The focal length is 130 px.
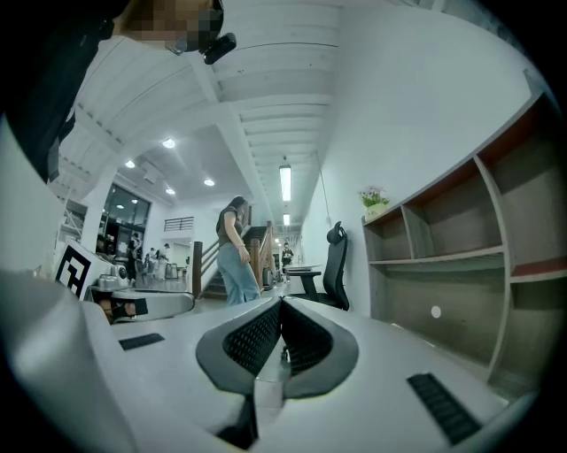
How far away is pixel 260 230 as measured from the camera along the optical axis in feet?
13.379

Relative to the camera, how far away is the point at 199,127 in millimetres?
1330

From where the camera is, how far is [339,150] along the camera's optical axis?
1.261 m

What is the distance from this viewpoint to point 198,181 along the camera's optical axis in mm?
2898

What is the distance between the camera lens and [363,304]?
87.8 cm

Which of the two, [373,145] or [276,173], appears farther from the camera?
[276,173]

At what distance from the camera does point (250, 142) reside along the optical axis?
1970 mm

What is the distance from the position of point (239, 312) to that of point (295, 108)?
7.167 ft

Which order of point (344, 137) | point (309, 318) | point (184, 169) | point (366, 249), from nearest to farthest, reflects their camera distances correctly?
point (309, 318) → point (366, 249) → point (344, 137) → point (184, 169)

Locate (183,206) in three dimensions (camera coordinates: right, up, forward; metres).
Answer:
(-3.266, 0.683, 3.678)

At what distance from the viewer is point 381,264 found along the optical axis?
651 mm

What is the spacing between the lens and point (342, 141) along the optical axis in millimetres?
1156

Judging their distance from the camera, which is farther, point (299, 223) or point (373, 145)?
point (299, 223)

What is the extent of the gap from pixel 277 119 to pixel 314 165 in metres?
1.138

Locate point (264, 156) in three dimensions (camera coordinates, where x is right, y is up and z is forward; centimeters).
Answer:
(-39.0, 134.2, 230.9)

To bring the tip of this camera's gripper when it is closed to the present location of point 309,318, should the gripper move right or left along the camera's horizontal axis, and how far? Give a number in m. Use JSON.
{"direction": "right", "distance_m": 0.023}

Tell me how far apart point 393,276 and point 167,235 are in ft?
17.032

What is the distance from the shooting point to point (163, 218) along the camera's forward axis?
3500 millimetres

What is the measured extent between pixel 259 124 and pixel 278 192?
1981 mm

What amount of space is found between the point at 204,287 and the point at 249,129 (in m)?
3.379

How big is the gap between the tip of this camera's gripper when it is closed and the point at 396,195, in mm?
787

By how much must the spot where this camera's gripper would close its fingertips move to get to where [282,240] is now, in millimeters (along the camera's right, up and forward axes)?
(-95, -348, 4152)

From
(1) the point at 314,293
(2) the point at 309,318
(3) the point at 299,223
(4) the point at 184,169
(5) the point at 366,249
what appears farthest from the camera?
(3) the point at 299,223

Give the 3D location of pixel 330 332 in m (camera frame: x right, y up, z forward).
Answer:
(0.025, -0.058, 0.061)

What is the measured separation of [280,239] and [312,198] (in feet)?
6.033

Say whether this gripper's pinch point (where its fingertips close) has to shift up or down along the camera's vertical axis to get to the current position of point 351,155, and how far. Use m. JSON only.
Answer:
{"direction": "up", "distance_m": 0.695}

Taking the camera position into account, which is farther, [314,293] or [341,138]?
[341,138]
